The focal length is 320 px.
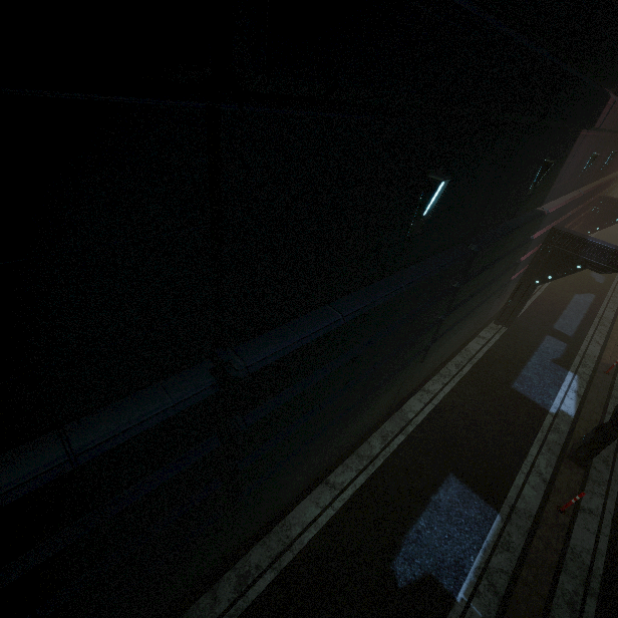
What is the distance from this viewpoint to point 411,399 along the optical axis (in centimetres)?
1093

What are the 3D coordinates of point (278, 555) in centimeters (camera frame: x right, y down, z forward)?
(-65, 530, 696)

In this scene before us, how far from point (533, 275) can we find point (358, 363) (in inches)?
480

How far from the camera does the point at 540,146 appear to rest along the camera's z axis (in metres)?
6.82

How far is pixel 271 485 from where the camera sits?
5536 mm

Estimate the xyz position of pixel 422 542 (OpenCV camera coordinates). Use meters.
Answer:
(2.68, 5.46, 7.53)

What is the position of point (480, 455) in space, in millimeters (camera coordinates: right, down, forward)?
(5127, 4388, 9568)

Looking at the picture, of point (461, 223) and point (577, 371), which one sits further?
point (577, 371)

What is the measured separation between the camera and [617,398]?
1242 centimetres

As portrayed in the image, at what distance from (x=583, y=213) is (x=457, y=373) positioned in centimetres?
1535

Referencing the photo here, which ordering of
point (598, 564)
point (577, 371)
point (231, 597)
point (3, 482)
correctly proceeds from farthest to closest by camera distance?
point (577, 371), point (598, 564), point (231, 597), point (3, 482)

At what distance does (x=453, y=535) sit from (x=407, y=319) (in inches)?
226

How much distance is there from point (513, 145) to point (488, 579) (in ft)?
29.7

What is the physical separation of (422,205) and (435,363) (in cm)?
873

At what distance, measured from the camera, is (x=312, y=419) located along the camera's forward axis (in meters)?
5.27

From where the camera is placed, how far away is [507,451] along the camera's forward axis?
32.2 ft

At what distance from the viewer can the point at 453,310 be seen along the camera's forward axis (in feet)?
27.5

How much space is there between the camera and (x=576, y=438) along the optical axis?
10.5 m

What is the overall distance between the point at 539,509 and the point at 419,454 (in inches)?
127

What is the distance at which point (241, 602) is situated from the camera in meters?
6.28

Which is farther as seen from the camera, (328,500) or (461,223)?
(328,500)

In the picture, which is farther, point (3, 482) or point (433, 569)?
point (433, 569)

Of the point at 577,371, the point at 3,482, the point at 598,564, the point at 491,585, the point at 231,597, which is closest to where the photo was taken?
the point at 3,482
